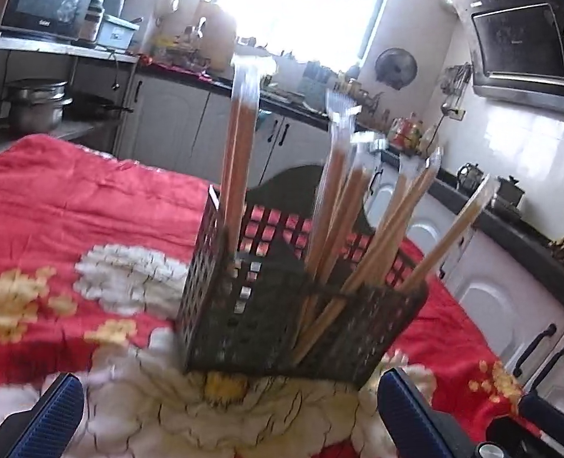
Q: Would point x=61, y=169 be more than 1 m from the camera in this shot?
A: no
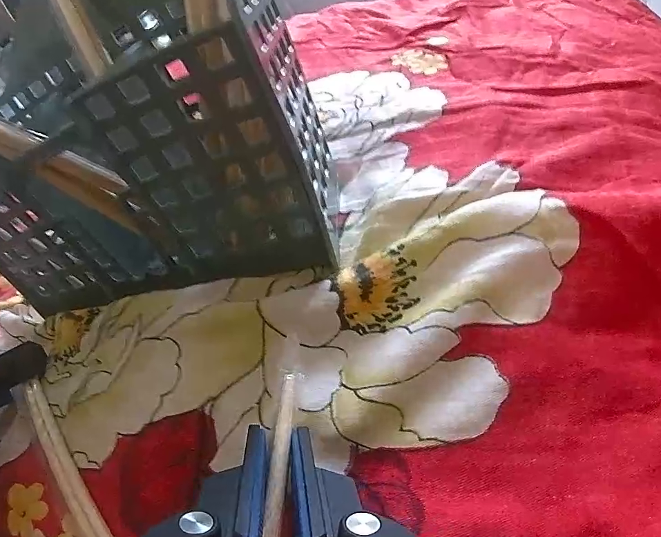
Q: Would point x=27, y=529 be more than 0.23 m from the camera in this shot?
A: no
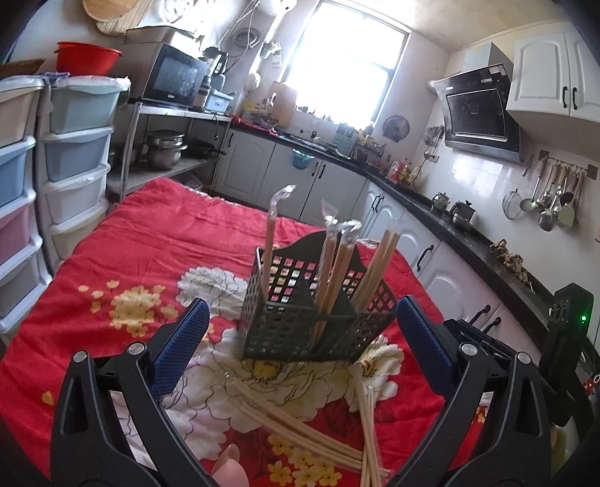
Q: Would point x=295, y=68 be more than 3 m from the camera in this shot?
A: no
